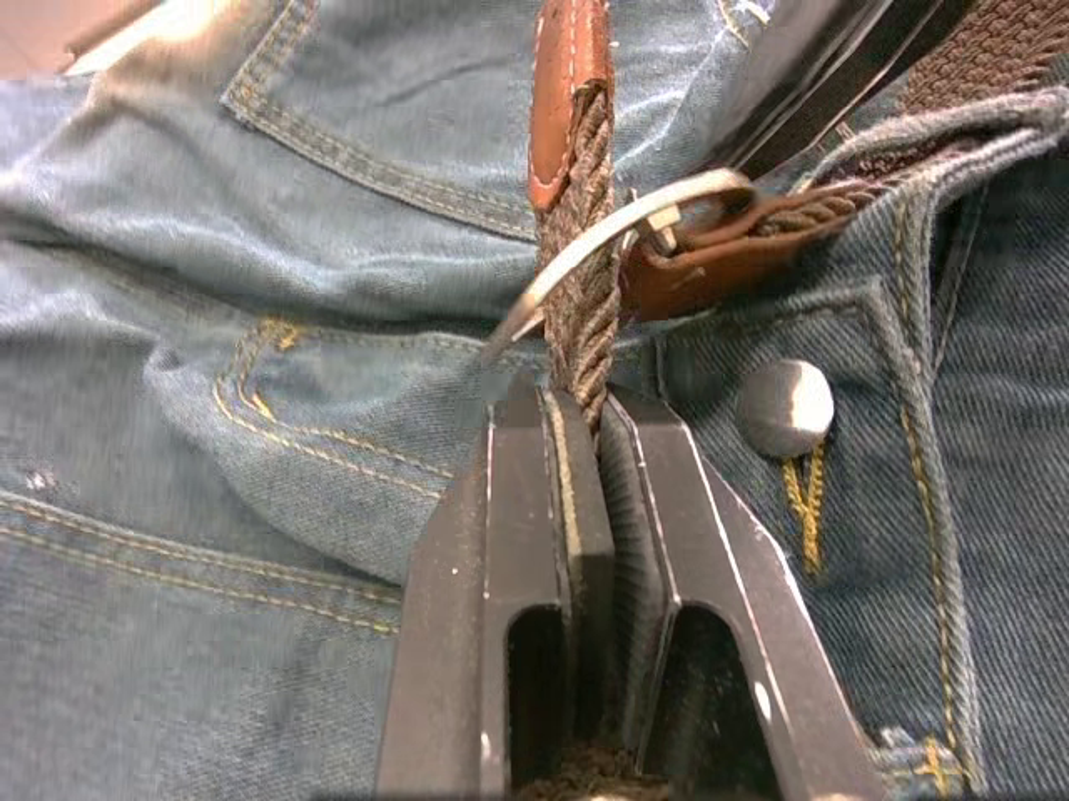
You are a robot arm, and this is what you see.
To place the metal button at (787, 406) at the braided strap at (582, 284), which direction across the image would it travel, left or right? Left.
the spot where the silver buckle at (668, 201) is: what camera-relative move (left/right, up/down, forward/back) gets the metal button at (787, 406) there? [cm] Left by 1.8 centimeters, up by 2.7 centimeters, back by 0.5 centimeters.
Would the robot find the metal button at (787, 406) too wide for its fingers, which open to 3 centimeters? No.
